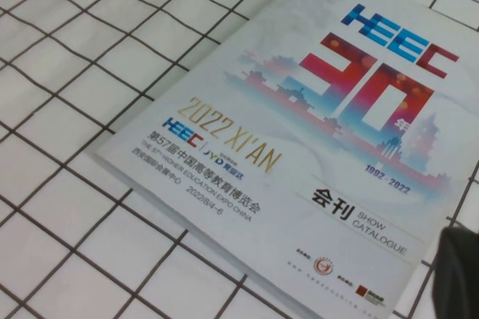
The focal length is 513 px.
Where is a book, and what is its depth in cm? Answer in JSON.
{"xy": [322, 133], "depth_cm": 37.5}
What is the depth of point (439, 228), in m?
0.341
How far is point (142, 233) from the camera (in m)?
0.330
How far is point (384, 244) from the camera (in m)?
0.328
